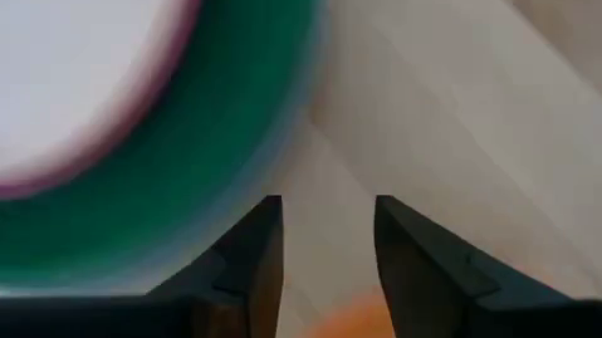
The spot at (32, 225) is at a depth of 6.8 inches.
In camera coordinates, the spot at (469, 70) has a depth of 6.5 inches.
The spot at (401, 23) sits 6.8 inches from the camera.
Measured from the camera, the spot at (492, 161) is 6.4 inches away.
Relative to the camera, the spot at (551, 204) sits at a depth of 6.2 inches.
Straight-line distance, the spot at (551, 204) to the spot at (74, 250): 7.5 inches.
